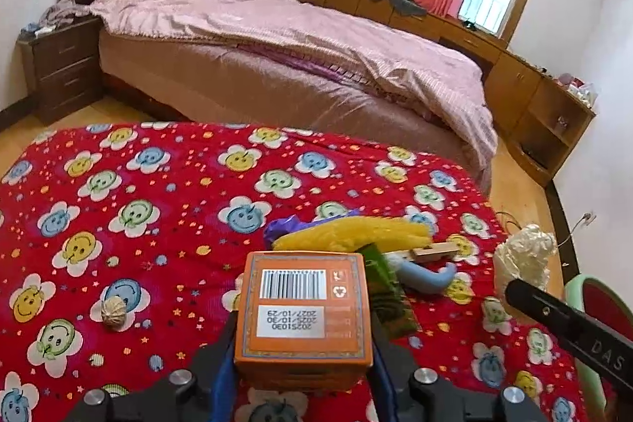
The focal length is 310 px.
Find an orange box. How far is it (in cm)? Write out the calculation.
Location: (303, 332)
Endpoints: (238, 321), (369, 321)
Apparent span = 369 - 238 = 131 px
Actual span: about 4.3 cm
Depth = focal length * actual span / apparent span = 310 * 4.3 / 131 = 10.2 cm
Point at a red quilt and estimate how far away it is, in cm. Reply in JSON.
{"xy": [152, 216], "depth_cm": 21.0}
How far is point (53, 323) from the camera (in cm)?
13.6
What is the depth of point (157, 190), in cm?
22.9
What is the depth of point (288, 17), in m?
1.25
